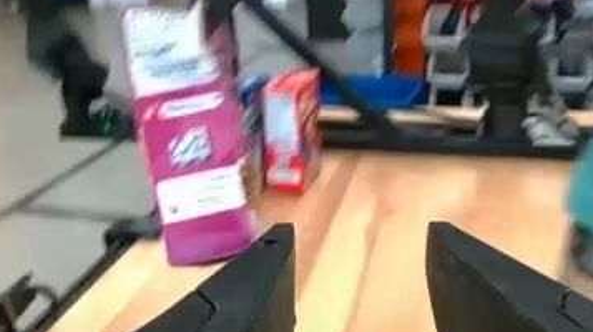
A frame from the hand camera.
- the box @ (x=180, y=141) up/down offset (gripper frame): 24 millimeters down
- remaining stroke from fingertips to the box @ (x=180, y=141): 128 millimeters
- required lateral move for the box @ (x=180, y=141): left
